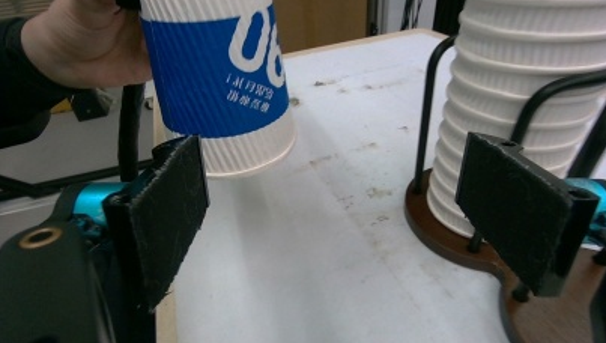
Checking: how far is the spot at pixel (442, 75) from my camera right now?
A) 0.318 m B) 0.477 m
B)
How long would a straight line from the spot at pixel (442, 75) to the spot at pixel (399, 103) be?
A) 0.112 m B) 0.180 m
A)
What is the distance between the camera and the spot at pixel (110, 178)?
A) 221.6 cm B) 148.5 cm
B)
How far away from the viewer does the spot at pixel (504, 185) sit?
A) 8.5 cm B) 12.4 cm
A)
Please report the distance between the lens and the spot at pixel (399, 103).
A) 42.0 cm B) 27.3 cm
A)
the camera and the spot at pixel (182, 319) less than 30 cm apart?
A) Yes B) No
A)
